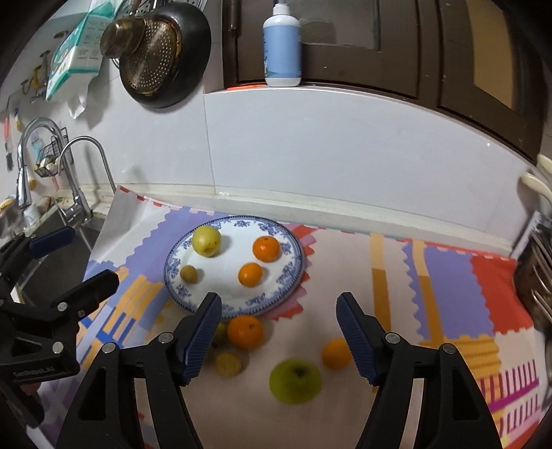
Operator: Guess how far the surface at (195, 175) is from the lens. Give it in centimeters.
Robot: I'd say 40.3 centimeters.
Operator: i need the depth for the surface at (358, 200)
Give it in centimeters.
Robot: 35.0 centimeters.
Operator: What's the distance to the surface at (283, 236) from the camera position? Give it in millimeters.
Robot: It's roughly 358 millimeters from the lens.
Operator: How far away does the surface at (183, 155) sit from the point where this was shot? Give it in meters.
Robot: About 0.377 meters.
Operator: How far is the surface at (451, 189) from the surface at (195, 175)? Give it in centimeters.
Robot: Best guess: 49.5 centimeters.
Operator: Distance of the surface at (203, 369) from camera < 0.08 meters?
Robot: nope
